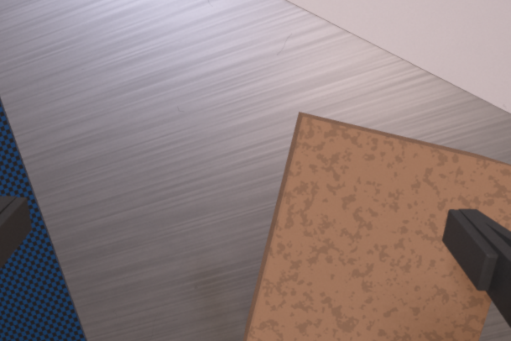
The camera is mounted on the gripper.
### what's the in-plane offset to the box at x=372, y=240 from the tool tip's line
Answer in mm.
right: 43, then down: 28

### Along the hand's own axes, what displacement gets it to the spot at x=184, y=96 (mm)?
left: 24, then up: 4, then forward: 94

### The box: still ahead of the fingertips after they advance 70 mm in the direction they face?
No.

### How far do the arm's fingertips sit from the spot at x=123, y=306 (mm)?
125

